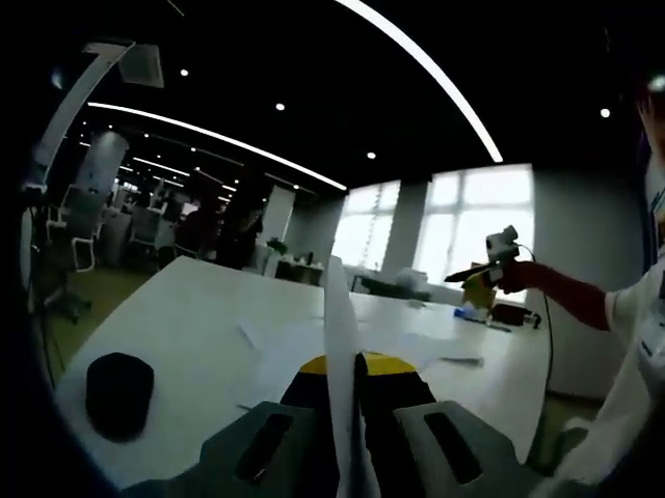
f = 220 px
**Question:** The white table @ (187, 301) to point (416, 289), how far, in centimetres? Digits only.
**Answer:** 260.0

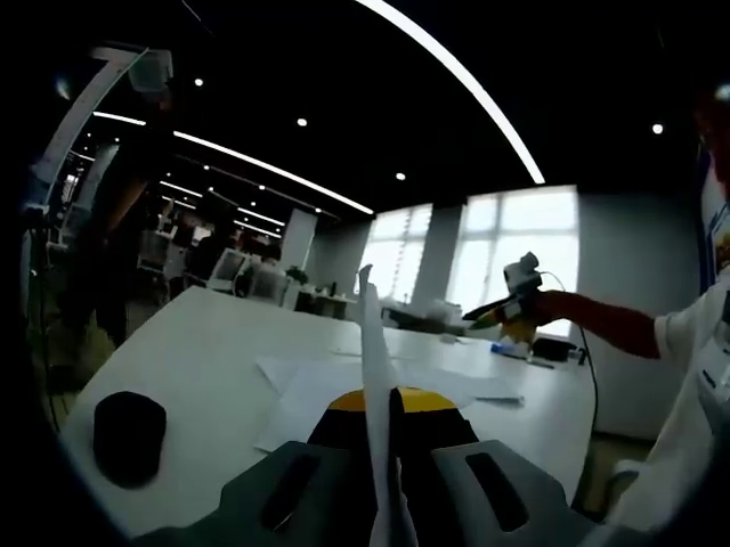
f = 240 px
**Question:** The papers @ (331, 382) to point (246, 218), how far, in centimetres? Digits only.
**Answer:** 680.9

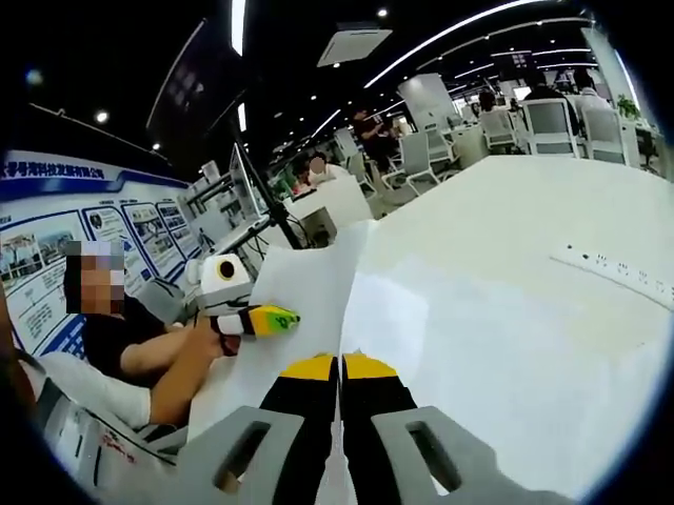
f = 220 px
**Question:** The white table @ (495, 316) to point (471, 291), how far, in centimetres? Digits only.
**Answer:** 5.3

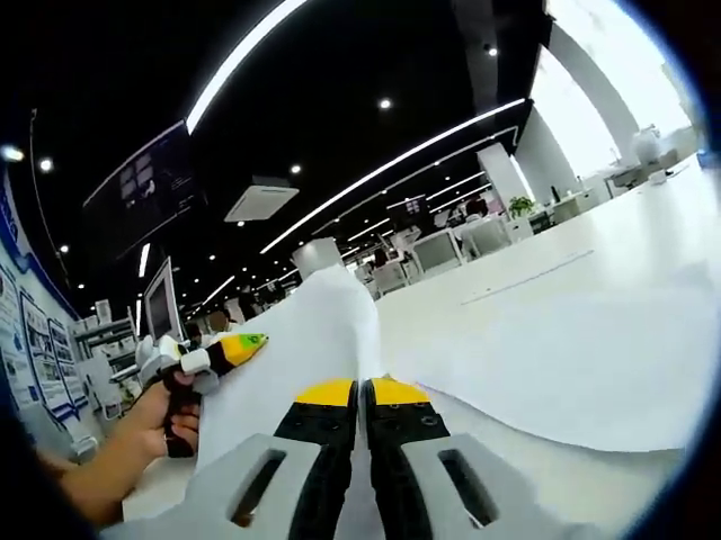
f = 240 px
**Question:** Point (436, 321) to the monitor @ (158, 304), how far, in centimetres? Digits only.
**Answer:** 79.8

